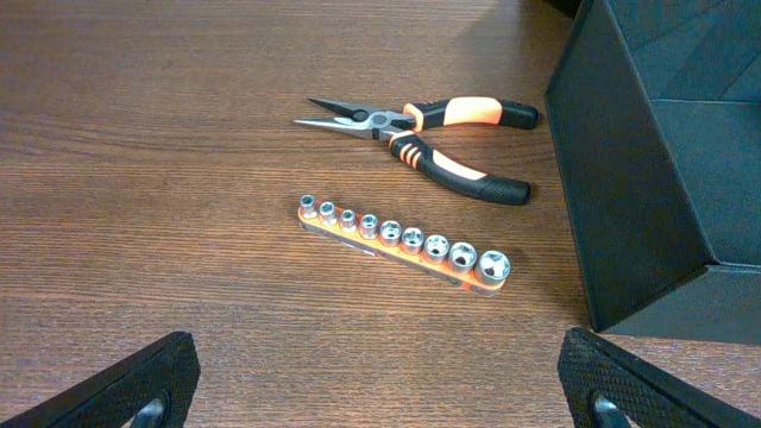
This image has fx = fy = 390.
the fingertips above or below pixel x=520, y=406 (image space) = above
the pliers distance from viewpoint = 26 centimetres
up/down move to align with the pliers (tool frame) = up by 1 centimetre
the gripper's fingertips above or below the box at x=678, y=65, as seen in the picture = below
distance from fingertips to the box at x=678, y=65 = 28 centimetres
